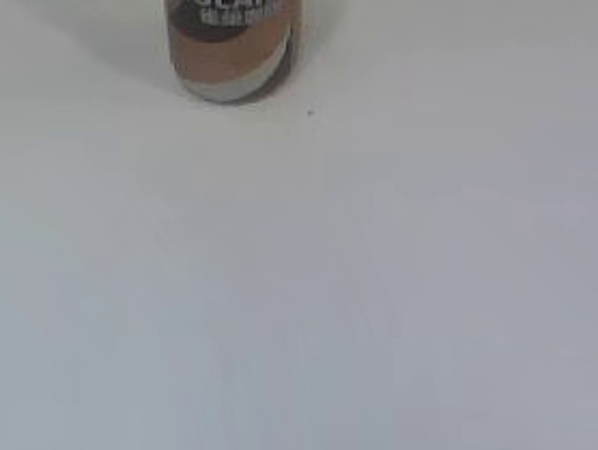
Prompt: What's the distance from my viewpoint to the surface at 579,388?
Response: The surface at 579,388 sits about 15.0 in away.

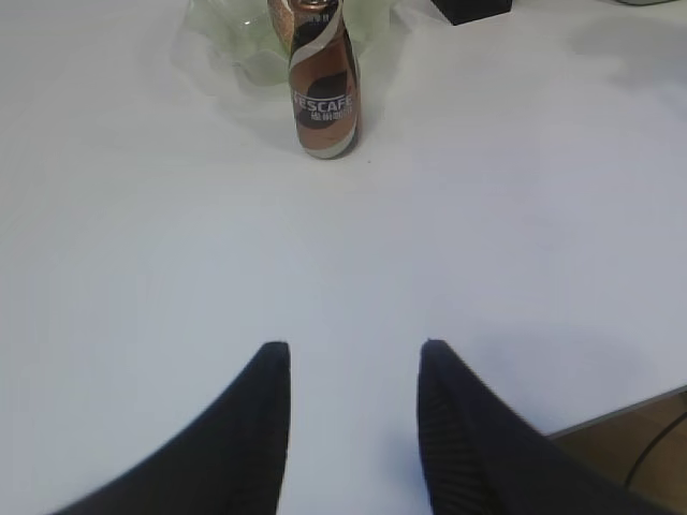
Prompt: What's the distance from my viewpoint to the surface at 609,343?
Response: The surface at 609,343 sits about 13.8 in away.

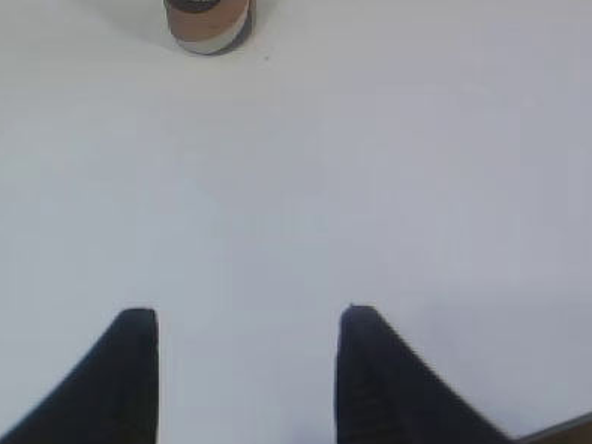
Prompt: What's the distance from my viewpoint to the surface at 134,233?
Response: The surface at 134,233 sits about 15.1 in away.

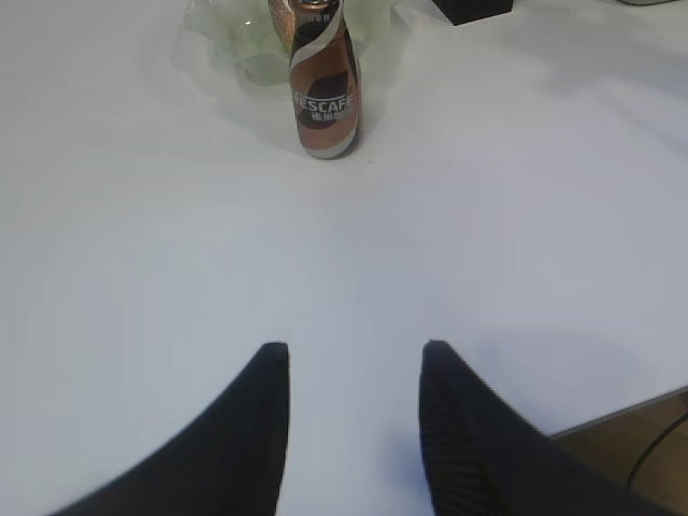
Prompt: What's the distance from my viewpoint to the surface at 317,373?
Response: The surface at 317,373 sits about 13.7 in away.

